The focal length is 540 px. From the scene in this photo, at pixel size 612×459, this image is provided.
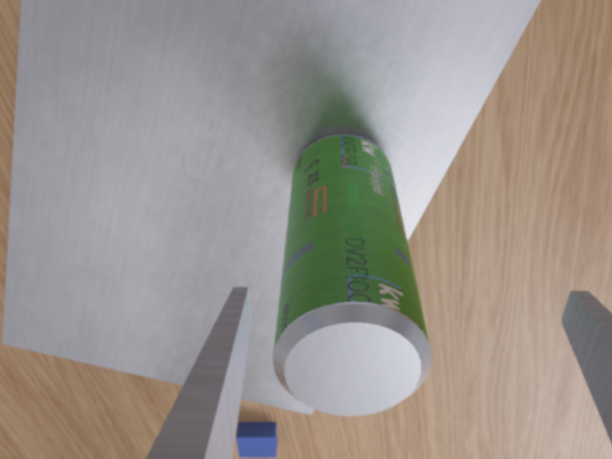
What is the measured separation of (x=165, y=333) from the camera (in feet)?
1.174

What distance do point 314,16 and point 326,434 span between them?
30.5 centimetres

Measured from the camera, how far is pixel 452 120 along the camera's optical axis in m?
0.269

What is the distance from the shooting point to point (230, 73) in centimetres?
26.0

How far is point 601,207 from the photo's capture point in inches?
11.59

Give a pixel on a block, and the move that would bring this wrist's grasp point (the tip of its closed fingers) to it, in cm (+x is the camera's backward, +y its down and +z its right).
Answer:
[256,439], offset (-24.0, 13.1, -6.6)

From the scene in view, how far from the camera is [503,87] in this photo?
0.259 m

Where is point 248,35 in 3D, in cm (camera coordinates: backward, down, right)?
(-25.0, -8.9, -2.6)

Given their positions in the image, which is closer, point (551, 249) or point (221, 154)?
point (221, 154)

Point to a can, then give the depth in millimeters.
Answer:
(348, 285), 174 millimeters

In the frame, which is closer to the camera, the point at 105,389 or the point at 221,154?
the point at 221,154

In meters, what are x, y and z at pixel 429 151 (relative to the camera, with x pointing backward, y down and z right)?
(-0.279, -0.041, 0.064)

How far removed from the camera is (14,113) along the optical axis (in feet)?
0.906

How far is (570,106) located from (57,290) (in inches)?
12.14

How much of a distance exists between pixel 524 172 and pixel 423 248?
0.070 meters

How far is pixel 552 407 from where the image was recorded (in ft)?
1.282

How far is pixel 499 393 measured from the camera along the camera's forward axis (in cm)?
38.3

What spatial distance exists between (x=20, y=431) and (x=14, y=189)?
0.219m
